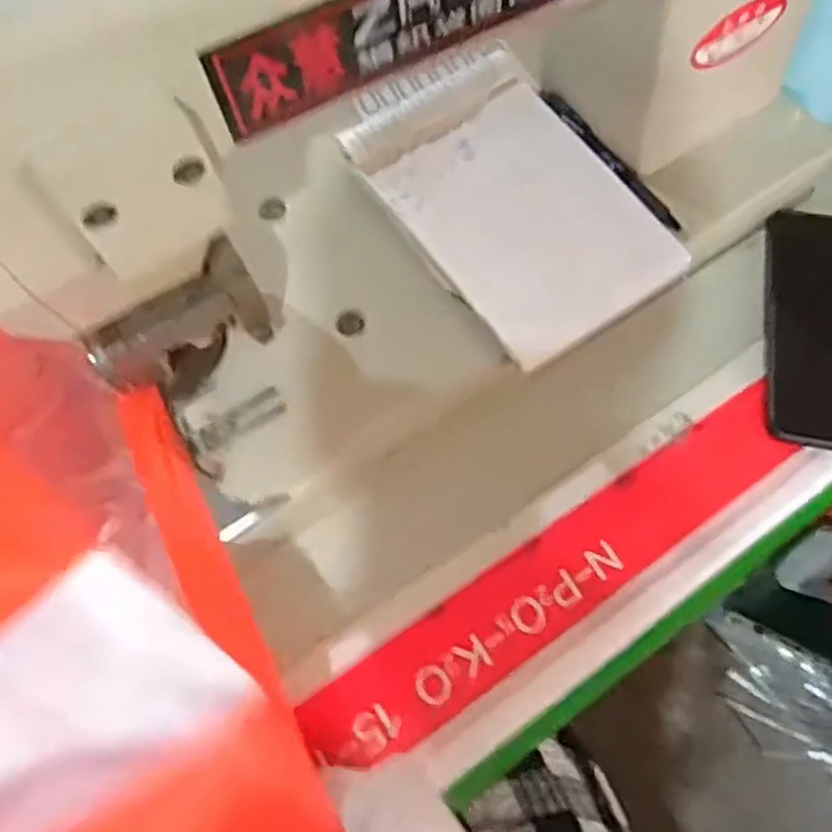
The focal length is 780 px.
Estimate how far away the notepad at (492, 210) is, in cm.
48.7
